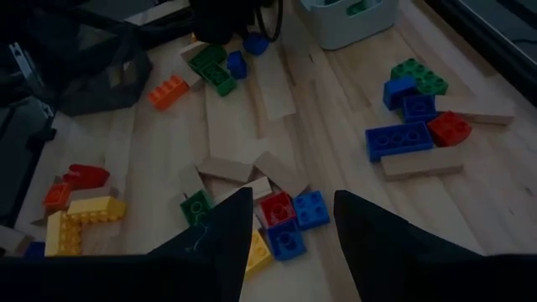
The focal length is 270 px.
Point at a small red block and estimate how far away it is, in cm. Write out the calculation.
Location: (450, 129)
Endpoints: (433, 139), (464, 119)
Size in pixels = sqrt((464 - 433)**2 + (139 - 119)**2) = 37 px
Physical size ~ 3.8 cm
Distance = focal length * physical size / size in pixels = 270 * 3.8 / 37 = 27.7 cm
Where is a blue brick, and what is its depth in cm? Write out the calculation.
Location: (286, 240)
Endpoints: (280, 224), (291, 257)
Size in pixels = sqrt((291 - 280)**2 + (257 - 224)**2) = 35 px
Physical size ~ 3.4 cm
Distance = focal length * physical size / size in pixels = 270 * 3.4 / 35 = 26.2 cm
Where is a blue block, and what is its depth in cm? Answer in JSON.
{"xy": [399, 138], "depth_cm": 30.1}
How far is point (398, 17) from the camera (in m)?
0.437
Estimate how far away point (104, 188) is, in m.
0.393
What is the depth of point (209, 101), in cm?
45.1
